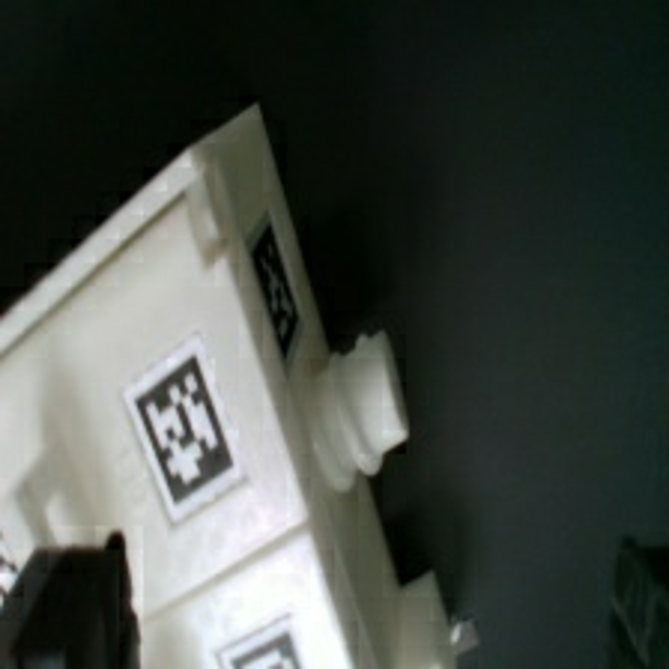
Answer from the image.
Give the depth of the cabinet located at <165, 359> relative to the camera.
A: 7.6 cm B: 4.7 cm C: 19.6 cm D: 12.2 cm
D
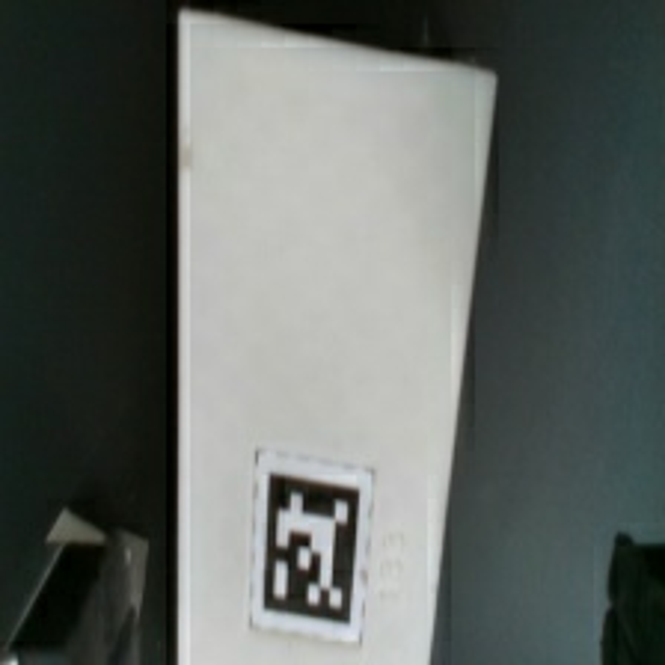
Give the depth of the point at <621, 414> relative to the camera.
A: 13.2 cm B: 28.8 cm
A
